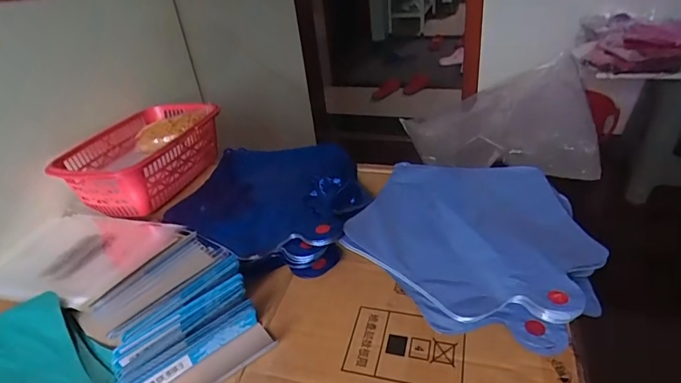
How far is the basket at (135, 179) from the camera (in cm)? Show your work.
Edges: (74, 192), (220, 108)
Physical size ≈ 22.9 cm
Size in the image = √((220 - 74)² + (192 - 108)²) = 168 px
Focal length ≈ 440 px
Depth = focal length × physical size / size in the image = 440 × 22.9 / 168 = 60.0 cm
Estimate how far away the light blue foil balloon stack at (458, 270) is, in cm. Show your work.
Edges: (346, 248), (607, 250)
Physical size ≈ 26.3 cm
Size in the image = √((607 - 346)² + (250 - 248)²) = 261 px
Depth = focal length × physical size / size in the image = 440 × 26.3 / 261 = 44.3 cm
